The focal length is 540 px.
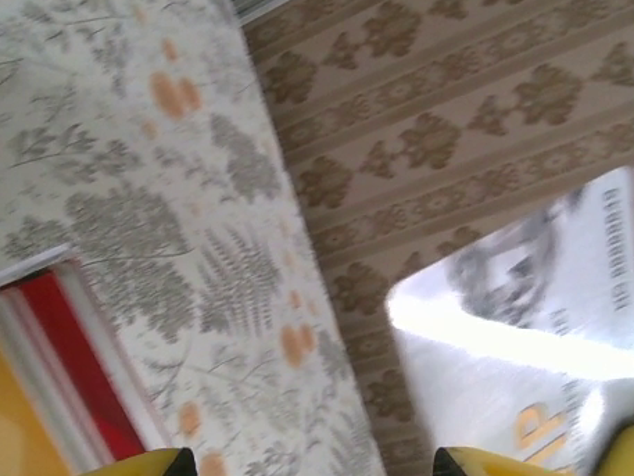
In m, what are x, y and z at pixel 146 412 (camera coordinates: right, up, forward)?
(-0.057, -0.059, 0.176)

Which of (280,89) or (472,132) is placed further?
(280,89)

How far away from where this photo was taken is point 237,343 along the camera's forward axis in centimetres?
40.5

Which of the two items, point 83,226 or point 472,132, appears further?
point 472,132

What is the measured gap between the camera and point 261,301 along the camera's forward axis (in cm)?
46.5

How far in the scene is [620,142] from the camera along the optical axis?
0.575 meters

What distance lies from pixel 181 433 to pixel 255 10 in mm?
557

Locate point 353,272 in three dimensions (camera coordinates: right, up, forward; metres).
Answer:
(0.045, -0.044, 0.677)

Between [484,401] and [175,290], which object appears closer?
[484,401]

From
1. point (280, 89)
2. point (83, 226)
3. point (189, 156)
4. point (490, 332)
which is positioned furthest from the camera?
point (280, 89)

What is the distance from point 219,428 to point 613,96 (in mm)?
516

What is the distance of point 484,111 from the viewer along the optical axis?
62.2cm

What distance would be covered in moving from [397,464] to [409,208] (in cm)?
31.6

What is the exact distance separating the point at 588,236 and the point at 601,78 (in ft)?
1.868

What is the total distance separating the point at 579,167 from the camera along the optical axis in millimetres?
589

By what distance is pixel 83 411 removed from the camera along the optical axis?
165mm

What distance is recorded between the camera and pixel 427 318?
0.092 metres

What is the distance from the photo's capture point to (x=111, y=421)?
0.169m

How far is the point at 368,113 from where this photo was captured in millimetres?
669

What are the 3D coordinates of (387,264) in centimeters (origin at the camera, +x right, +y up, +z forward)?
(8.6, -3.3, 66.2)

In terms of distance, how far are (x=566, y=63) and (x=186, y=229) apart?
0.450 m

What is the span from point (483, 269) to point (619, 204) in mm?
28

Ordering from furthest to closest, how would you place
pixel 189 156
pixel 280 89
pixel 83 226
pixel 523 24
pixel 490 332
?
pixel 280 89
pixel 523 24
pixel 189 156
pixel 83 226
pixel 490 332
